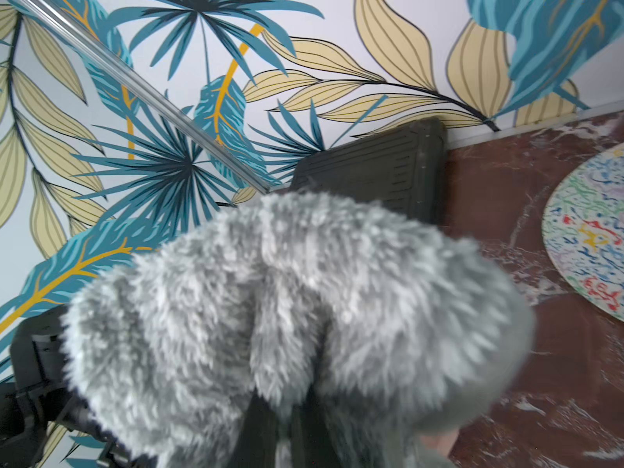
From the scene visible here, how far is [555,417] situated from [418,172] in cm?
34.6

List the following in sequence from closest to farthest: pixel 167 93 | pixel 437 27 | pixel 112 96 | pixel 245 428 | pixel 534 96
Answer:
pixel 245 428 → pixel 437 27 → pixel 534 96 → pixel 112 96 → pixel 167 93

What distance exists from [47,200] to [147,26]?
0.408 meters

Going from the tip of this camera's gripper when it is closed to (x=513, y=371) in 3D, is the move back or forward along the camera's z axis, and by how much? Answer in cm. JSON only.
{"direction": "back", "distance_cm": 2.4}

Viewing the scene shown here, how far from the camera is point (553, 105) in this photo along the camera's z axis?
1.588 feet

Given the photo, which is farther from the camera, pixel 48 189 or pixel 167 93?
pixel 167 93

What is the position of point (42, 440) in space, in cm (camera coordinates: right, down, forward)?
(-26.1, 18.7, 22.7)

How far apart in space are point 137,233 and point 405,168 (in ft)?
2.133

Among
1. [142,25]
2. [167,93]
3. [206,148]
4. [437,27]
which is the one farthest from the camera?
[206,148]

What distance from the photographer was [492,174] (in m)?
0.499

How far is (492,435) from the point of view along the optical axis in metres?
0.361

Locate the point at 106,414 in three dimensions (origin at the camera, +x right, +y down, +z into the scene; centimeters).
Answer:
(-5.9, 4.8, 6.9)

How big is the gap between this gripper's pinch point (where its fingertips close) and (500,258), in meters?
0.453

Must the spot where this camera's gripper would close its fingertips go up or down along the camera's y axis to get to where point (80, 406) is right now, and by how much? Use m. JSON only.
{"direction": "down", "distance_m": 0.118}

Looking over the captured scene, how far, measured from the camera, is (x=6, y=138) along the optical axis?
0.451 meters

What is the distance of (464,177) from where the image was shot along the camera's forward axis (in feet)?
1.721

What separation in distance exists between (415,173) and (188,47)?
0.524 meters

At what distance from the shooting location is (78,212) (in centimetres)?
54.2

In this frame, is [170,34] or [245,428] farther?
[170,34]

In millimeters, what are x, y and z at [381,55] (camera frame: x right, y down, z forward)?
(118, -290, 471)

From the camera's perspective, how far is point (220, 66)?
1.834 feet

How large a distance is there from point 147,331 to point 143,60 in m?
0.753

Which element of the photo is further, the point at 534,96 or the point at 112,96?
the point at 112,96

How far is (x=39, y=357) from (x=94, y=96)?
60.4 centimetres

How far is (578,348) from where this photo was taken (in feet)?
1.167

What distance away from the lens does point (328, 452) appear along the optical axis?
0.062 meters

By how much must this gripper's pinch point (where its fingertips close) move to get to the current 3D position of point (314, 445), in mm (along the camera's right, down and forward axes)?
(11, -4, -34)
